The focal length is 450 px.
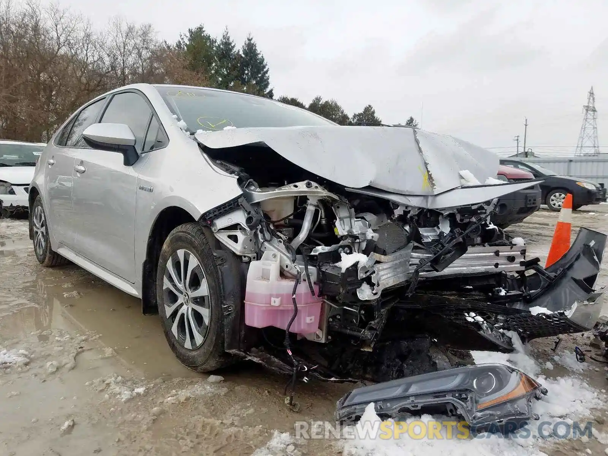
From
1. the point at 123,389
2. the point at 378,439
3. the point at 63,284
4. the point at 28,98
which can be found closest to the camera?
the point at 378,439

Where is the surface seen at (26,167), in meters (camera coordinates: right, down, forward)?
(-5.55, -1.21, 8.96)

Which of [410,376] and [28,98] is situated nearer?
[410,376]

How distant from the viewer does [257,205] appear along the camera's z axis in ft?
7.12

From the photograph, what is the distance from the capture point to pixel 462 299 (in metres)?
2.42

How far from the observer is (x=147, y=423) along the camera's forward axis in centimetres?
203

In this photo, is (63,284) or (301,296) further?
(63,284)

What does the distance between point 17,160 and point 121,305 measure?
7.08 meters

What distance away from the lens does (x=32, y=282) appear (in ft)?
14.3

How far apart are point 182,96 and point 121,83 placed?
23.6 m

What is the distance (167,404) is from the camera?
219cm

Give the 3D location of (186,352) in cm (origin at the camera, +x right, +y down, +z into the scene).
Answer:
(-65, 69, 247)

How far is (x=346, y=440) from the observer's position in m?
1.91

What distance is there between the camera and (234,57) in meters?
38.0

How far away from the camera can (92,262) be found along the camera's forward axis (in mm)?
3529

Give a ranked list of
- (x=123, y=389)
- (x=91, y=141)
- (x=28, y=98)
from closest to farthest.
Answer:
(x=123, y=389) < (x=91, y=141) < (x=28, y=98)

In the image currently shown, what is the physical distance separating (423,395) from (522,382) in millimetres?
442

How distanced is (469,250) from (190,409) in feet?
5.40

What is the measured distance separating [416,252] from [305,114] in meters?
1.90

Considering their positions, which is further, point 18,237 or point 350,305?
point 18,237

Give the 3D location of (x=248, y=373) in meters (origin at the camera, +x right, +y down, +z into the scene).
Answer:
(-0.31, 0.82, 2.52)

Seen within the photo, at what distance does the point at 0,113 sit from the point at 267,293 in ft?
69.6

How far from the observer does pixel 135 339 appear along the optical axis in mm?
3033
